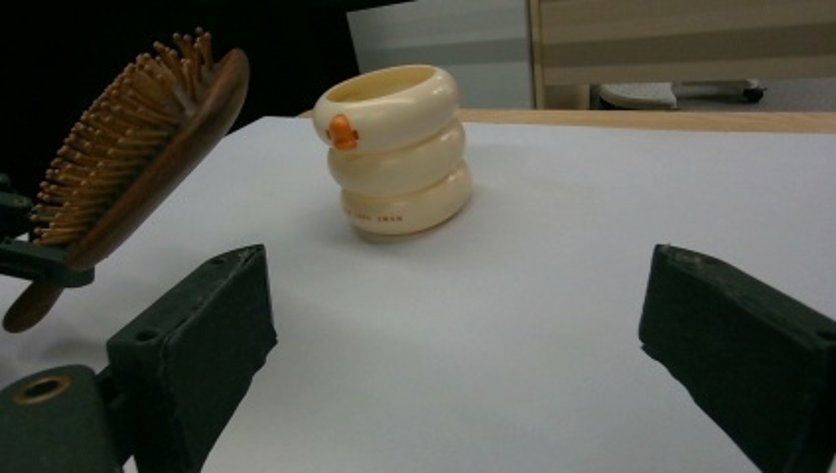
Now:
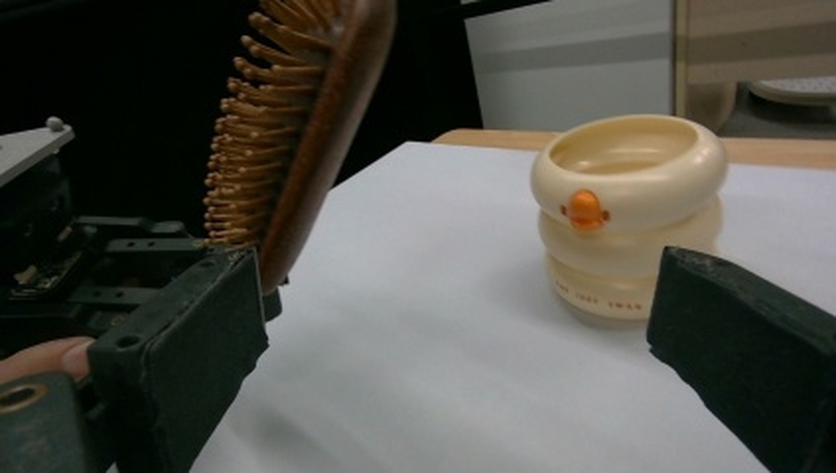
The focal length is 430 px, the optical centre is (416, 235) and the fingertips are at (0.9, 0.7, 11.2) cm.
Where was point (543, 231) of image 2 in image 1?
[330, 165]
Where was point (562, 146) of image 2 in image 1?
[345, 91]
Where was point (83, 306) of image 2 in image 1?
out of view
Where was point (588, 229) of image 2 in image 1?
[346, 149]
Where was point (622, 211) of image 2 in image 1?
[368, 130]
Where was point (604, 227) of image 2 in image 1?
[357, 146]
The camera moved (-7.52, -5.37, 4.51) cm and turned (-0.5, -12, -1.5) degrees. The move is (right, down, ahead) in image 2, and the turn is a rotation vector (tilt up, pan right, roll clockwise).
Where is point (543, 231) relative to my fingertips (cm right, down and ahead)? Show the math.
Match in image 1: (330, 165)
Lens distortion: small
Corrected for the turn = (330, 165) rotated by (0.5, 12, 1.5) degrees = (423, 161)
Shift in x = 423 − 543 = -120 px
Pixels from centre = 423 − 416 = 7 px
Depth = (focal length × move right − pixels from centre × move ahead) ÷ shift = (430 × (-7.52) − 7 × 4.51) ÷ (-120) = (-3233.6 − 31.57) ÷ (-120) = -3265.17 ÷ (-120) = 27.2 cm
Right of the camera = (x − centre x) × depth ÷ focal length = (543 − 416) × 27.2 ÷ 430 = 8.0 cm
Down from the camera = (y − centre y) × depth ÷ focal length = (231 − 235) × 27.2 ÷ 430 = -0.3 cm
From the fingertips = (right, down, depth) − fingertips = (8.0, -0.3, 27.2) − (0.9, 0.7, 11.2) = (7.1, -1.0, 16.0) cm
Between the fingers? no
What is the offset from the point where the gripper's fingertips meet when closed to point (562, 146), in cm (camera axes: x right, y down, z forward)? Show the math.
Match in image 1: (345, 91)
Lens distortion: small
Corrected for the turn = (345, 91) rotated by (0.5, 12, 1.5) degrees = (439, 88)
Shift in x = 439 − 562 = -123 px
Pixels from centre = 439 − 416 = 23 px
Depth = (focal length × move right − pixels from centre × move ahead) ÷ shift = (430 × (-7.52) − 23 × 4.51) ÷ (-123) = (-3233.6 − 103.73) ÷ (-123) = -3337.33 ÷ (-123) = 27.1 cm
Right of the camera = (x − centre x) × depth ÷ focal length = (562 − 416) × 27.1 ÷ 430 = 9.2 cm
Down from the camera = (y − centre y) × depth ÷ focal length = (146 − 235) × 27.1 ÷ 430 = -5.6 cm
From the fingertips = (right, down, depth) − fingertips = (9.2, -5.6, 27.1) − (0.9, 0.7, 11.2) = (8.3, -6.3, 15.9) cm
Between the fingers? no
